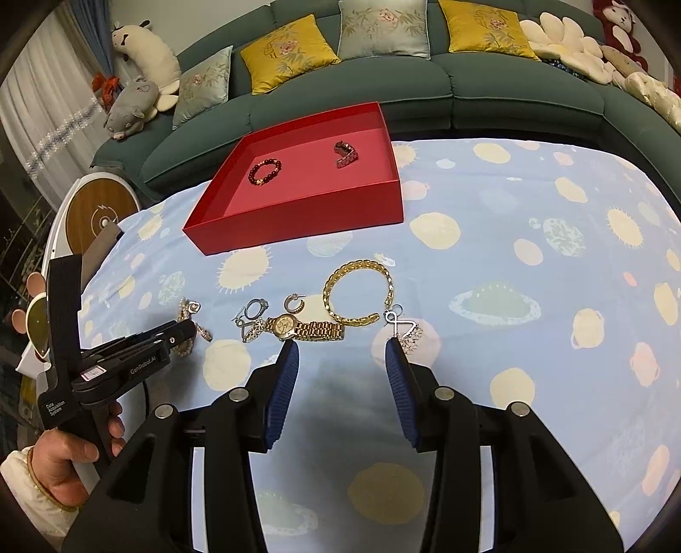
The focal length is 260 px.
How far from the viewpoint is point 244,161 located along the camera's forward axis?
15.35 inches

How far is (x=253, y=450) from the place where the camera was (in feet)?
0.207

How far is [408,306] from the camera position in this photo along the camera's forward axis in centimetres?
19.4

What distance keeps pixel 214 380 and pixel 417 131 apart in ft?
3.260

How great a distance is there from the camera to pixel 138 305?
0.287 m

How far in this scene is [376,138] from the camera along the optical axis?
0.358 meters

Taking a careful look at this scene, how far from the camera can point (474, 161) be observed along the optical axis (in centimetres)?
27.5

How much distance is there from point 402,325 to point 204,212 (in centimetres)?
27.7

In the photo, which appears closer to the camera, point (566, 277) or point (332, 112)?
point (566, 277)

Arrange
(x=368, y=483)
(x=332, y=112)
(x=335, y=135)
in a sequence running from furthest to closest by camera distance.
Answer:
(x=335, y=135), (x=332, y=112), (x=368, y=483)

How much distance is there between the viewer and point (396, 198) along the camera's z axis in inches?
8.64

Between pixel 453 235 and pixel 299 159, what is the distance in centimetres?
26.8

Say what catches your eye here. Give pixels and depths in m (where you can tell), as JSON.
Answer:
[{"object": "dark bead bracelet", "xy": [265, 170]}, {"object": "hoop earring", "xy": [295, 303]}, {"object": "gold chain bracelet", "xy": [358, 294]}, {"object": "red tray", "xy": [298, 230], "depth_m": 0.257}, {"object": "silver pendant", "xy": [402, 326], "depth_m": 0.185}, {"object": "small metal band", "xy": [346, 154]}]

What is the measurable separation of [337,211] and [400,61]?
2.977ft

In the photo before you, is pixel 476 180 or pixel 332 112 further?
pixel 332 112

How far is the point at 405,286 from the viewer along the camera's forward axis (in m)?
0.204

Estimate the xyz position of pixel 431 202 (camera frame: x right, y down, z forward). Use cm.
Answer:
(9.3, -7.6, 25.1)

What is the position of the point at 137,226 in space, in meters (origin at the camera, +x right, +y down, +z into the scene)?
(-0.437, -0.106, 0.430)
